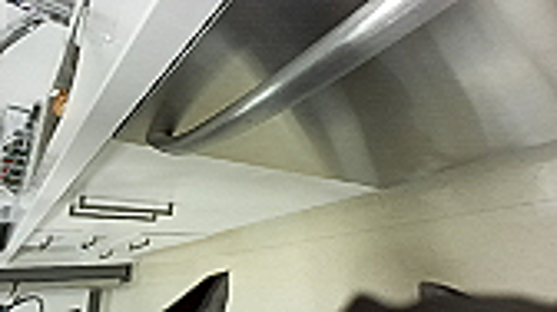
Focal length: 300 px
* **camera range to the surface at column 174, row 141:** 335 mm
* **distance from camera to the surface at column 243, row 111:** 240 mm
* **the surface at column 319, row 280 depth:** 1088 mm
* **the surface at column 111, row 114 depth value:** 332 mm
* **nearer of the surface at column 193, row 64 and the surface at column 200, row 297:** the surface at column 200, row 297
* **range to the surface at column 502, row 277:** 720 mm
